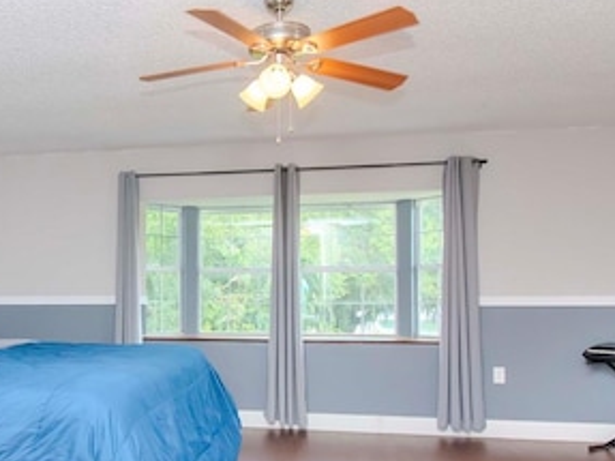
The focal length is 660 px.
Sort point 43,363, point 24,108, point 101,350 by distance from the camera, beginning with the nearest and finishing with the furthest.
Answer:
point 43,363
point 101,350
point 24,108

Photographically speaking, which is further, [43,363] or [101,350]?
[101,350]

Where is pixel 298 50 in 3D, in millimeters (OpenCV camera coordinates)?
(-54, -683, 2662)

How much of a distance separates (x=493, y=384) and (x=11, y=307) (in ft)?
12.6

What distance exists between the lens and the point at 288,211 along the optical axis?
517 cm

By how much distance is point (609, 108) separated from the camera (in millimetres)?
4811

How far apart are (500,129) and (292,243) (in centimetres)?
169

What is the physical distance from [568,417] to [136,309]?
3266mm

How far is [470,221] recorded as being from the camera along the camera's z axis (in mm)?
5159

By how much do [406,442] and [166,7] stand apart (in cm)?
339

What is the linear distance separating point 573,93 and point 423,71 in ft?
3.61

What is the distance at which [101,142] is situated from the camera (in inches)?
199

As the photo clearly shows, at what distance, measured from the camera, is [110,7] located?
2.77 metres

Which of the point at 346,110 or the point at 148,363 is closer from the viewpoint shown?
the point at 148,363

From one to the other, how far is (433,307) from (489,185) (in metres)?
1.01

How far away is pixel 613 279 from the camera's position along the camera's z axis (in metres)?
5.21

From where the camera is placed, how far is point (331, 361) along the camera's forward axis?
17.1ft

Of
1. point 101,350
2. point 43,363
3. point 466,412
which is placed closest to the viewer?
point 43,363

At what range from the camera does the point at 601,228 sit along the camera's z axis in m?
5.25

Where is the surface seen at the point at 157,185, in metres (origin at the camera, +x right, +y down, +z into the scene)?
(-1.23, -0.36, 5.30)

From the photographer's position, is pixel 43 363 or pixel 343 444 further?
pixel 343 444

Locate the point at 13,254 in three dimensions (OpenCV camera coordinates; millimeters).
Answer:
(-2470, 188, 5230)

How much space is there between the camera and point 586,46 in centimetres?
362
